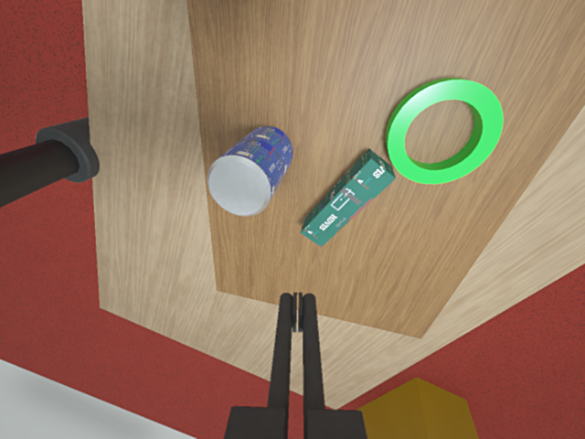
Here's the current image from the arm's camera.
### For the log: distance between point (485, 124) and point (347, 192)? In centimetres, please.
15.5

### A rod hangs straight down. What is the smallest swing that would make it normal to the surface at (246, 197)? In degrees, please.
0

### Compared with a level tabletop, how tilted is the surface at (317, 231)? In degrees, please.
0

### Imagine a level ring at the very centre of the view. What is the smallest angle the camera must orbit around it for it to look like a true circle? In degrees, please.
35

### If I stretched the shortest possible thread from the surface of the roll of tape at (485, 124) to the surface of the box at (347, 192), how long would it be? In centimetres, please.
0.5

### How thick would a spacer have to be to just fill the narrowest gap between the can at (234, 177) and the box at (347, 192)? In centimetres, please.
6.7

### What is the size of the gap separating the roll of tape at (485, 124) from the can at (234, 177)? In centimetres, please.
11.6

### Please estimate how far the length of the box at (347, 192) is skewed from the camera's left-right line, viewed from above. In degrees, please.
56

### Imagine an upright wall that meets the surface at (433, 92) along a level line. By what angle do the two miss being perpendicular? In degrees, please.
0

